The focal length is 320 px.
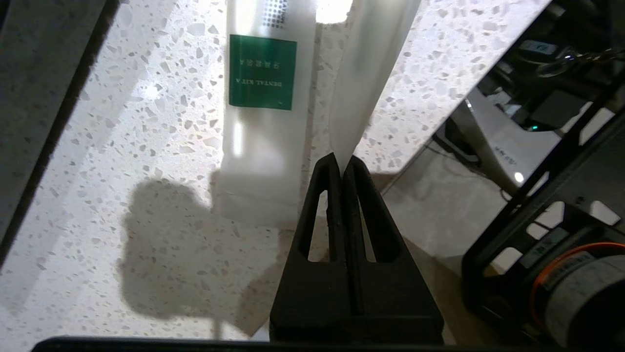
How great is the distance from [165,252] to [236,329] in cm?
6.7

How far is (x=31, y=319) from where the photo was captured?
0.196m

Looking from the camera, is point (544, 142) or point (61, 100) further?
point (544, 142)

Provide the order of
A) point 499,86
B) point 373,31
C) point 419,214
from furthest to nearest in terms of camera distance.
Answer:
point 419,214, point 499,86, point 373,31

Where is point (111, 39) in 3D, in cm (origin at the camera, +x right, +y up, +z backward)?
(-8.9, 6.2, -14.0)

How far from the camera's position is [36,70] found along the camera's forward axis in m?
0.142

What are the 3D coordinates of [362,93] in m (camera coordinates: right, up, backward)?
(0.019, 0.033, -0.122)

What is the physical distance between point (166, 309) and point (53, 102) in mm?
128

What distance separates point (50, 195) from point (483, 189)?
124.2cm

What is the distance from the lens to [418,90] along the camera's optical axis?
146 millimetres

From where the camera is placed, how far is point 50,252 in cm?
17.9

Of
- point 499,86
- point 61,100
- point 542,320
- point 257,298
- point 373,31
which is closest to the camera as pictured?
point 373,31

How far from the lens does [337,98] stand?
12.8 cm

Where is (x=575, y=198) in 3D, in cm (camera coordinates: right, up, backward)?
(20.2, -1.4, -24.2)

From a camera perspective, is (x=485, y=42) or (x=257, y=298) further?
(x=257, y=298)

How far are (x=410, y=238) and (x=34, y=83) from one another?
1206 mm

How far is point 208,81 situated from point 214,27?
23mm

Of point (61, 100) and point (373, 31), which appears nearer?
point (373, 31)

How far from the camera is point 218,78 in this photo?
14.5cm

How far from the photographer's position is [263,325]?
7.72 inches

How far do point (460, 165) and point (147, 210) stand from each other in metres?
1.120

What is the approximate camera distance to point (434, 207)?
1.172m

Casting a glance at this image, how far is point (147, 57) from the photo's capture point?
0.142 meters
